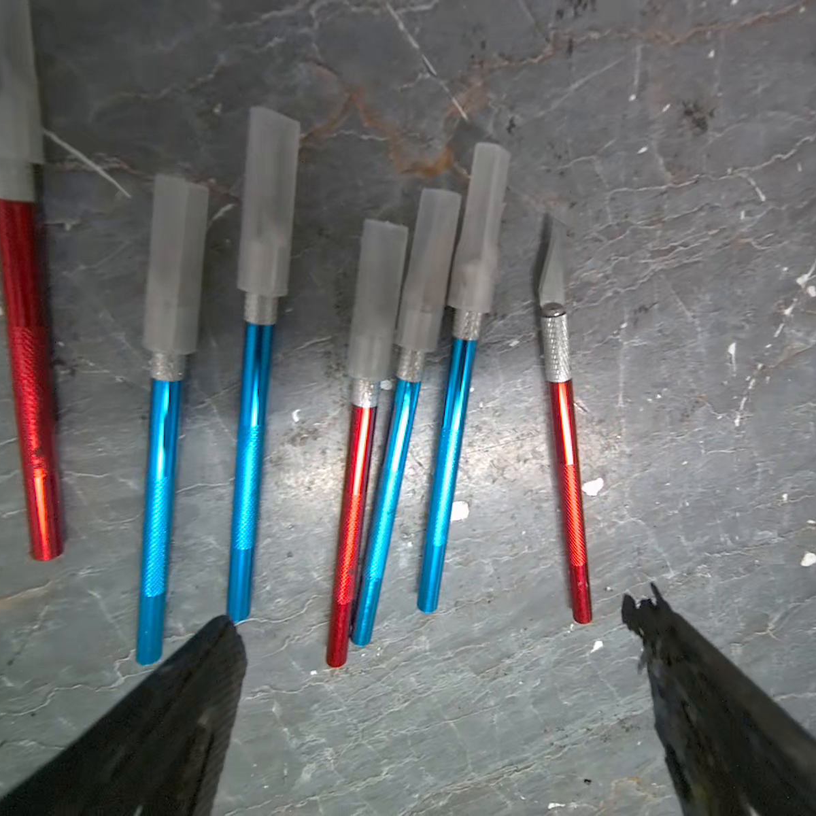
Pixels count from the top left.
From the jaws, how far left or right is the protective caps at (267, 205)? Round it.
Maybe 4 cm to the left.
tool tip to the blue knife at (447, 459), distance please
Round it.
It measures 6 cm.
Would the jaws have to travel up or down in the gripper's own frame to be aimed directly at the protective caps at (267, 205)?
You'd move up.
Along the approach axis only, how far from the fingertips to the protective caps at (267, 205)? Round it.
Roughly 6 cm ahead of the tips.
